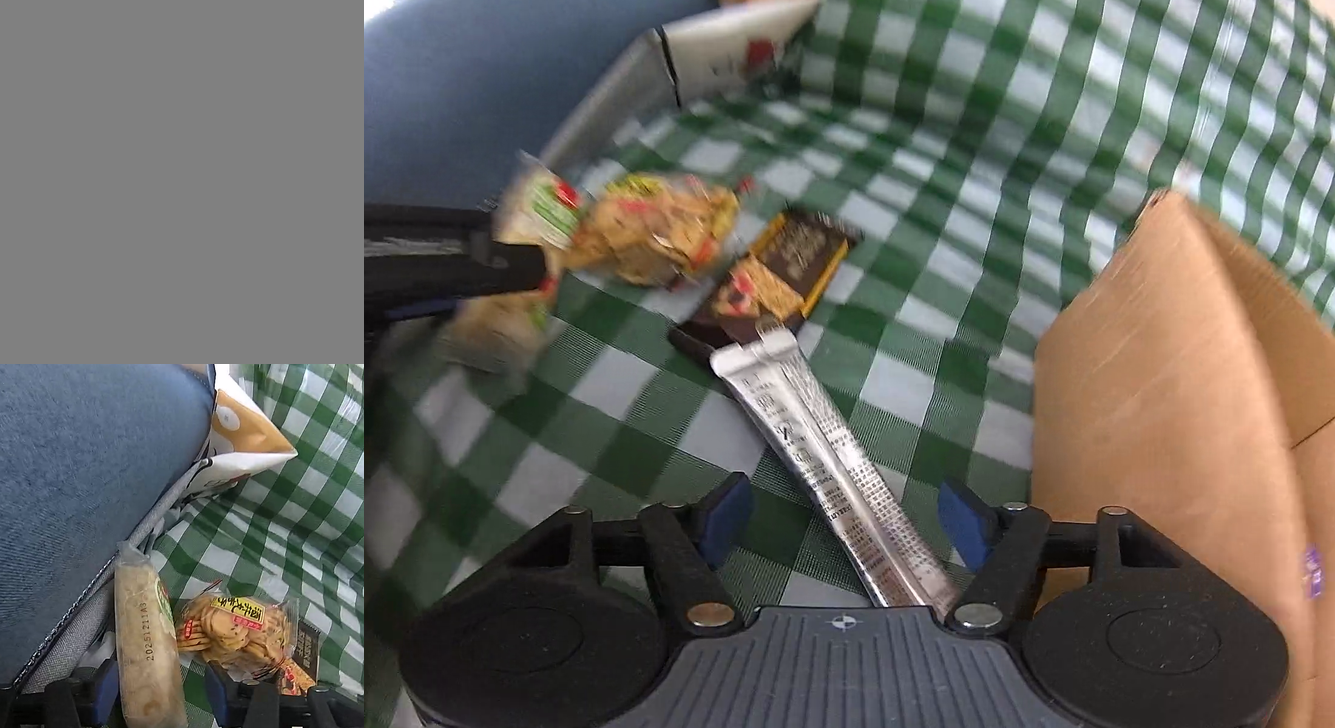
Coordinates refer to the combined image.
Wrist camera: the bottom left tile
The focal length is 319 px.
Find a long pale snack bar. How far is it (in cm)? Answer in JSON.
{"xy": [149, 652], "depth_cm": 15.6}
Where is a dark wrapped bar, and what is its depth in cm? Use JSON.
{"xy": [304, 660], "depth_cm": 24.6}
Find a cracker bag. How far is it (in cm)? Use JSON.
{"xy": [236, 634], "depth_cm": 20.3}
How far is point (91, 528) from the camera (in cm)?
14.0
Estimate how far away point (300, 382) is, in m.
0.315
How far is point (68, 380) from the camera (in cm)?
11.3
